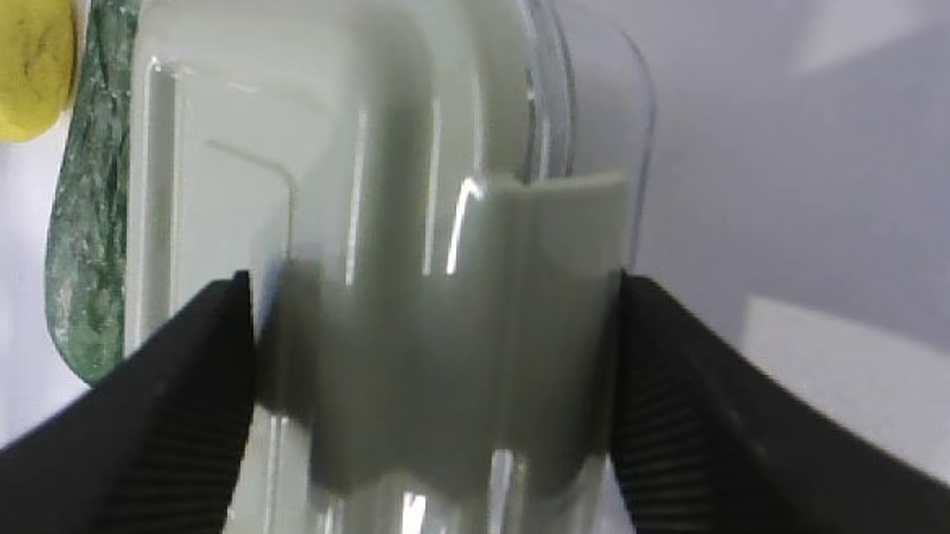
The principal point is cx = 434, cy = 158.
Question: What is the vector from the point where the gripper's fingertips close together to the lemon? Camera axes: x right, y down, z forward. Unit: inches.
Answer: [-6.2, -2.9, 7.1]

